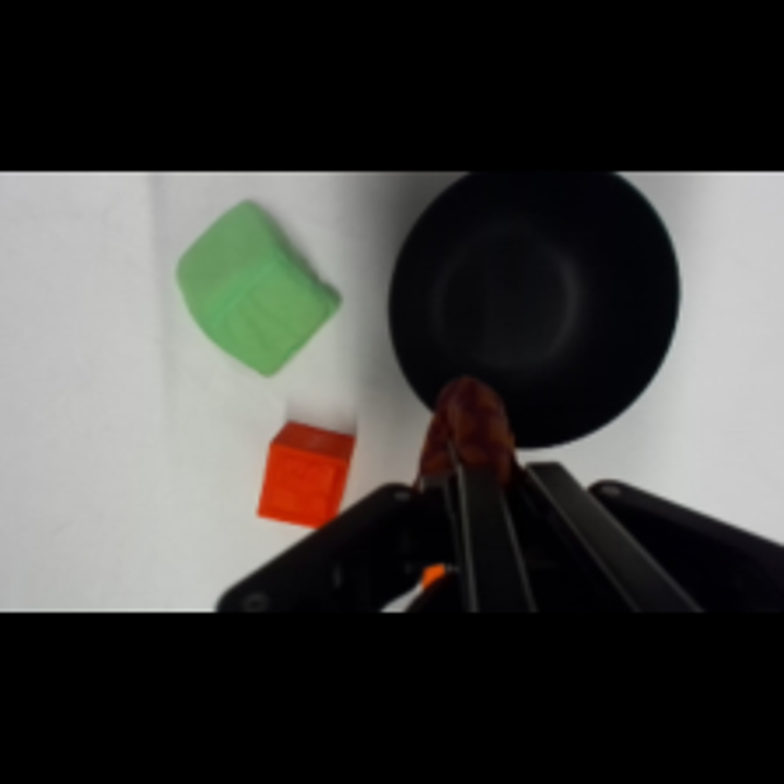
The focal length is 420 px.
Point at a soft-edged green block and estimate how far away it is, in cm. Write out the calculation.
Position in the image: (257, 288)
Opposite edges: (201, 236), (307, 342)
Size in pixels = √((307 − 201)² + (342 − 236)²) = 150 px
Physical size ≈ 10.5 cm
Depth = focal length × physical size ÷ size in pixels = 420 × 10.5 ÷ 150 = 29.4 cm
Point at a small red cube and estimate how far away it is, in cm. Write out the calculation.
Position in the image: (309, 474)
Opposite edges: (295, 524), (315, 428)
Size in pixels = √((315 − 295)² + (524 − 428)²) = 98 px
Physical size ≈ 7.0 cm
Depth = focal length × physical size ÷ size in pixels = 420 × 7.0 ÷ 98 = 30.0 cm
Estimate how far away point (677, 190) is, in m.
0.298
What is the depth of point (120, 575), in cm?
36.6
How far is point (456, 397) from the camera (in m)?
0.158
